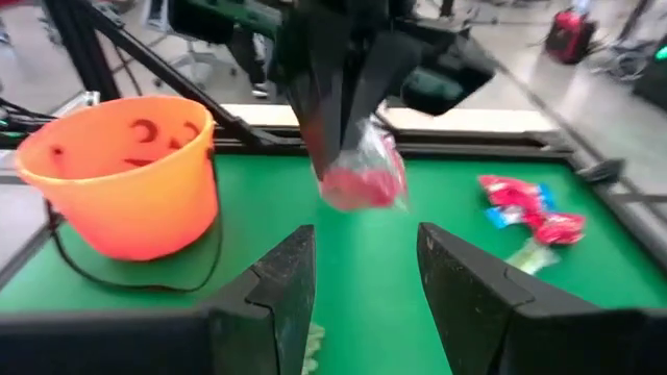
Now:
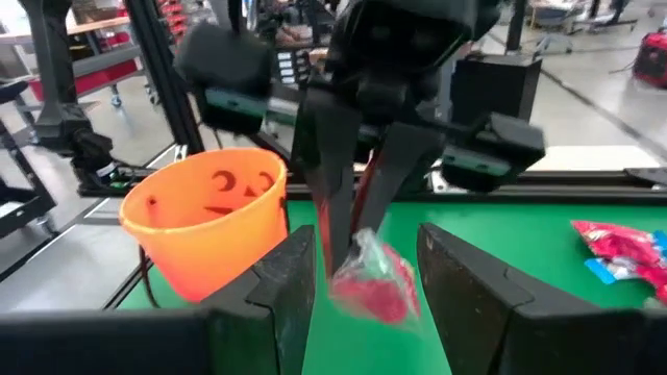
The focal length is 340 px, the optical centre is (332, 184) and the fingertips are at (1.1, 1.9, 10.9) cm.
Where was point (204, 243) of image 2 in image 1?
[122, 193]
